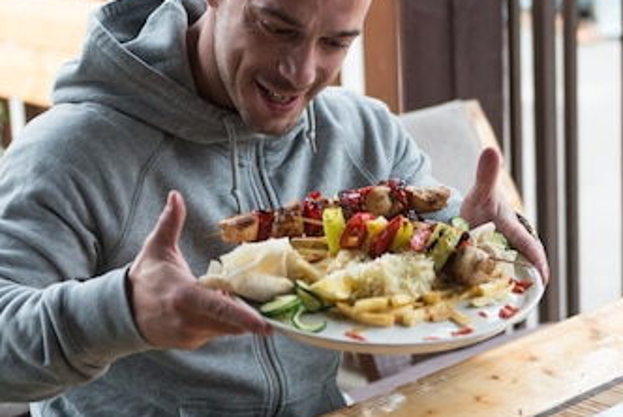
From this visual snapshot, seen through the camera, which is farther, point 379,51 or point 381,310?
point 379,51

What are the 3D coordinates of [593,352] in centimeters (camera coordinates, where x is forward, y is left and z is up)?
(194, -37, -19)

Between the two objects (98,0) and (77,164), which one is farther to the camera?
(98,0)

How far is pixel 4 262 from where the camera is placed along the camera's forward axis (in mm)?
1664

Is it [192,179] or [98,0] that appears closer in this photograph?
[192,179]

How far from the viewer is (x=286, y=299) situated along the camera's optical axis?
1.54m

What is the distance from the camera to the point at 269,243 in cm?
160

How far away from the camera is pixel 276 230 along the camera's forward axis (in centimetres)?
175

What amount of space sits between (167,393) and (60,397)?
0.14m

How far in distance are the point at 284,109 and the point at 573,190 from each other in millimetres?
1605

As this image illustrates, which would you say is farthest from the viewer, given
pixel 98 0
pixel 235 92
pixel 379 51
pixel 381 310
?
pixel 98 0

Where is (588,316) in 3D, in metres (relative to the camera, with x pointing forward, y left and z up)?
(2.08, -0.39, -0.15)

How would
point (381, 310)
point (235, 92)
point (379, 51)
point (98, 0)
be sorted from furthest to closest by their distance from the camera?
point (98, 0) → point (379, 51) → point (235, 92) → point (381, 310)

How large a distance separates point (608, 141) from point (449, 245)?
487 cm

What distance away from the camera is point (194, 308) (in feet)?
4.72

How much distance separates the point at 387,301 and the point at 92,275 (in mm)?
424

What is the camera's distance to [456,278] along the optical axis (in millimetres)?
1695

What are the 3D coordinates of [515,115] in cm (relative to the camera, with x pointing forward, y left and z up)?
(340, -47, 21)

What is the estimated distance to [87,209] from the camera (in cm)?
179

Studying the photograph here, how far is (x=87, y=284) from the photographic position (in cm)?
153

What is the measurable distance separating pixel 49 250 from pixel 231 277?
27 cm

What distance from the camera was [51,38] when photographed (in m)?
4.26

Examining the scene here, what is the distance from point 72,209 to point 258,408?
14.5 inches
